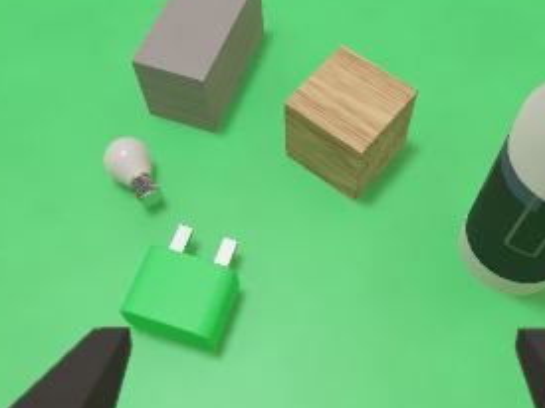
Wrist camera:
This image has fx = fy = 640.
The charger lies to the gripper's left.
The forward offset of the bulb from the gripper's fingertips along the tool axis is 19.9 centimetres.
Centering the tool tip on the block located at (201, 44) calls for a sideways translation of 5.2 centimetres left.
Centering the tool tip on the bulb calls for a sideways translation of 8.4 centimetres left.
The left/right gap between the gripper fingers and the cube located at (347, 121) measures 1.7 centimetres right.
